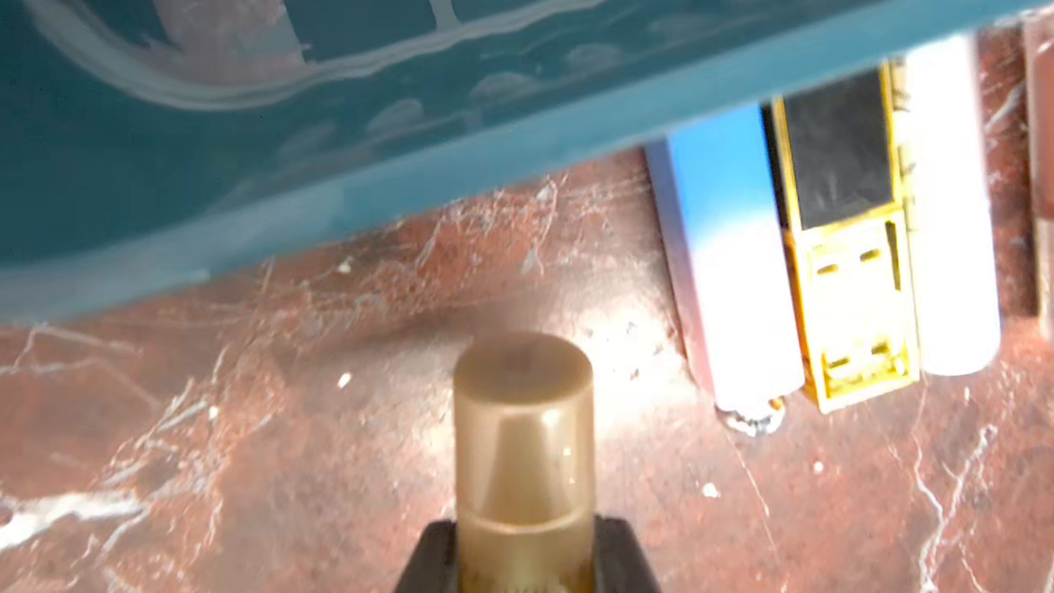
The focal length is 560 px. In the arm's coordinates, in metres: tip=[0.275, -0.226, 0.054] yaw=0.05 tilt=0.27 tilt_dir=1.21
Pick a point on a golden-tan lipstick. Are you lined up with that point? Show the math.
Golden-tan lipstick: pixel (524, 427)
Spot straight below the gripper: (528, 549)
Error right in the image ≈ -0.002 m
Error up in the image ≈ 0.031 m
Image right, in the arm's axes = (cos(yaw), sin(yaw)) = (cos(0.05), sin(0.05)) = (0.999, 0.050)
Image up, in the arm's axes = (-sin(yaw), cos(yaw)) = (-0.050, 0.999)
Move = error right × image right + error up × image up = -0.002 × (0.999, 0.050) + 0.031 × (-0.050, 0.999) = (-0.004, 0.031) m
New position = tip + move = (0.275, -0.226) + (-0.004, 0.031) = (0.271, -0.195) m
Distance to move = √((-0.004)² + 0.031²) = 0.031 m
Lined up (within 0.02 m)? 0.031 ≥ 0.02, so no
